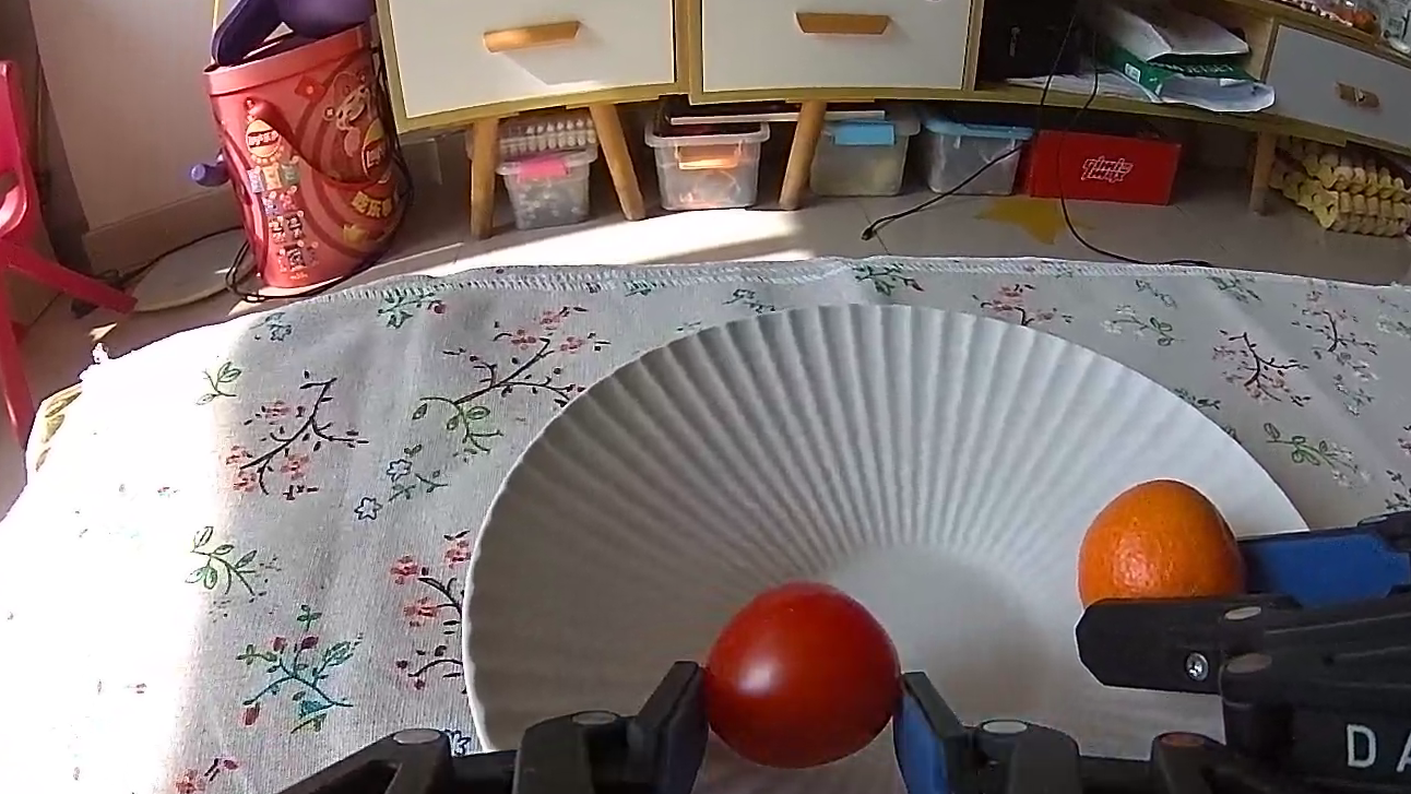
In this picture, the orange at [1160, 538] is positioned, with respect to the ribbed white plate at [929, 465], to the right.
direction to move the red tomato at [802, 677] to reach the orange at [1160, 538], left or right: right
For the ribbed white plate at [929, 465] versus the red tomato at [802, 677] in the camera frame, the vertical direction is up.
Distance to the camera of the ribbed white plate at [929, 465], compared with the orange at [1160, 538]: farther.
The vertical direction in the picture that takes the red tomato at [802, 677] to the orange at [1160, 538] is up.
the ribbed white plate at [929, 465] is the destination; in depth from the camera, the red tomato at [802, 677] goes farther
